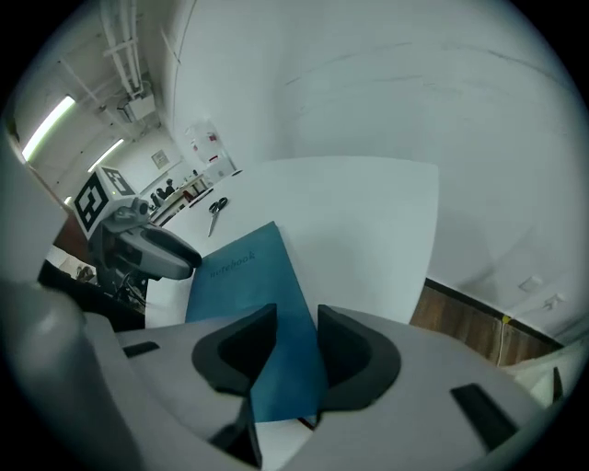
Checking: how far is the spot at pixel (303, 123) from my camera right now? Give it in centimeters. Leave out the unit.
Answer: 55.2
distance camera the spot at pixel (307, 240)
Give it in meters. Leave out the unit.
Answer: 0.179
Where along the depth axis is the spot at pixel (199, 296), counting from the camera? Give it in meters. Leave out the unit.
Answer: 0.148
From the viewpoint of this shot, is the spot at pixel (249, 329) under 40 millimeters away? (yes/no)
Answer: No
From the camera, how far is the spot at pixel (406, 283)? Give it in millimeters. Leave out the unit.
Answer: 103
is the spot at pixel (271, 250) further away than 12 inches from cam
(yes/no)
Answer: No
